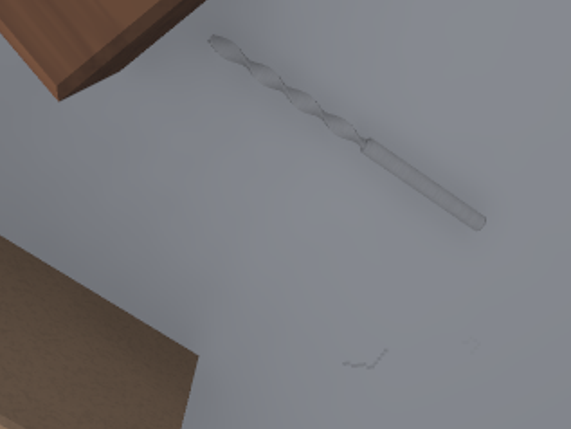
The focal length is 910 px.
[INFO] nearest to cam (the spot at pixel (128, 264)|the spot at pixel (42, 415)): the spot at pixel (42, 415)
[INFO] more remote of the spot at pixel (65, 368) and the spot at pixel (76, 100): the spot at pixel (76, 100)
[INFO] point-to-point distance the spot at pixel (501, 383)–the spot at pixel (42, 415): 3.5 inches
